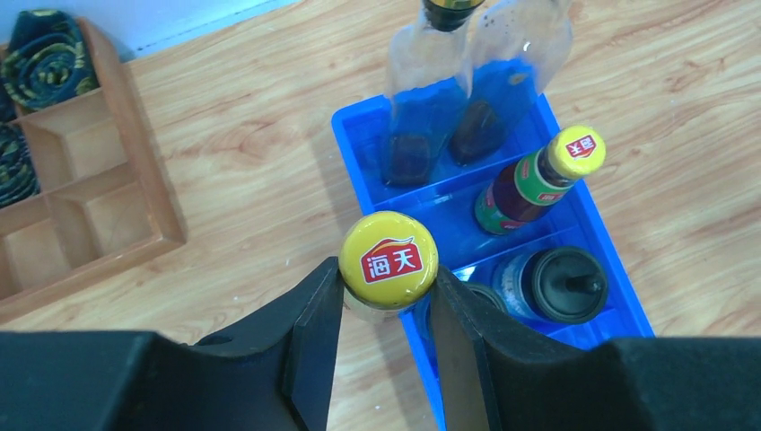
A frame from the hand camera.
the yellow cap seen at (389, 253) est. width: 3.1 centimeters.
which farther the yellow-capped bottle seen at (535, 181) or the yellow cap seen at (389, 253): The yellow-capped bottle.
